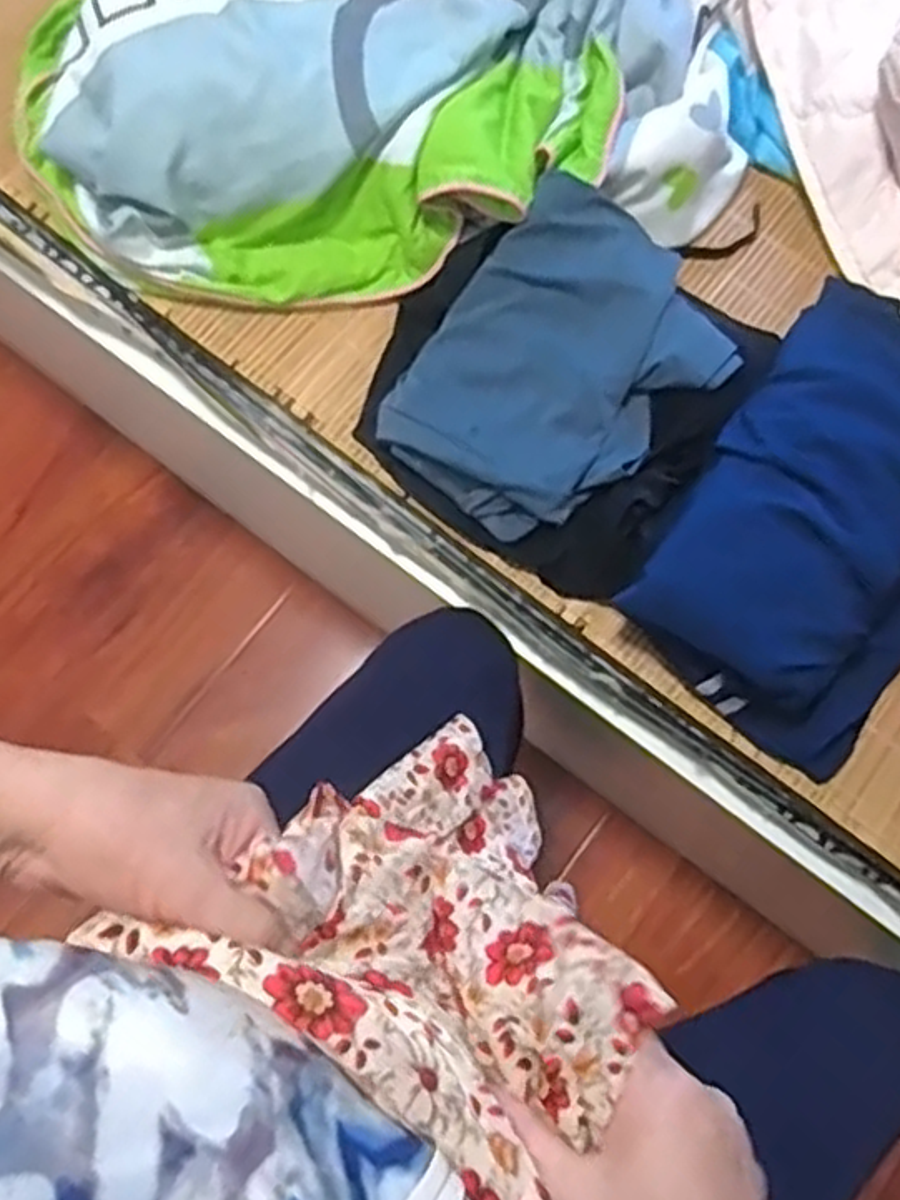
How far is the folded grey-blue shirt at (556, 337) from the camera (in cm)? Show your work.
Opposite edges: (670, 251), (458, 510)
Real size ~ 25.2 cm
Apparent size = sqrt((670 - 458)**2 + (510 - 251)**2) = 335 px
Focal length ~ 1010 px
Distance = focal length * real size / apparent size = 1010 * 25.2 / 335 = 76.0 cm
